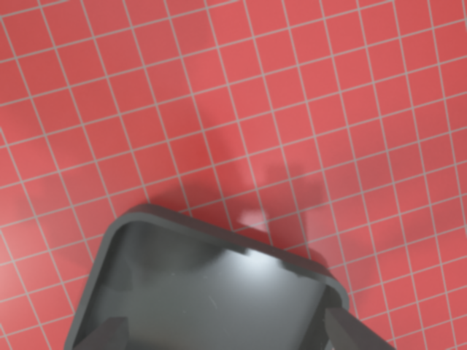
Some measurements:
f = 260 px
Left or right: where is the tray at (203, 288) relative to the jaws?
Left.

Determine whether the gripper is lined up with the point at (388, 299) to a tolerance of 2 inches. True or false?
False.

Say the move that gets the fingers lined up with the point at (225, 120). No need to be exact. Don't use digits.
Zero inches to the left; three inches up.

